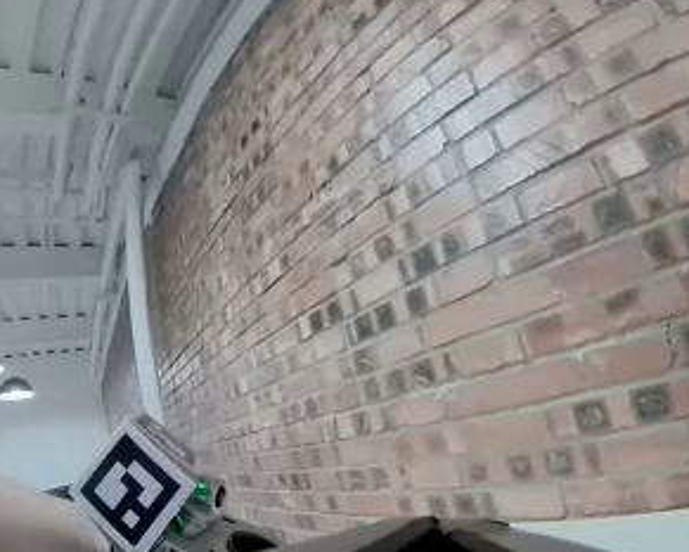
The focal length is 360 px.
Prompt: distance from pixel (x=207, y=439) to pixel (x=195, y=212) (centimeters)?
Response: Best guess: 94.6 centimeters.

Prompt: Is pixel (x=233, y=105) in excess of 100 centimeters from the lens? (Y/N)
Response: Y

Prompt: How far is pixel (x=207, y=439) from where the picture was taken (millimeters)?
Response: 1442 millimeters or so.

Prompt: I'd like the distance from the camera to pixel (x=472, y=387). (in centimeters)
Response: Pixel (x=472, y=387) sits about 50.8 centimeters away.

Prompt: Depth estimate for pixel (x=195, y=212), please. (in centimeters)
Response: Close to 152.7 centimeters.

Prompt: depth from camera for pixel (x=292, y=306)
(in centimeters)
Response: Somewhere near 90.9 centimeters.

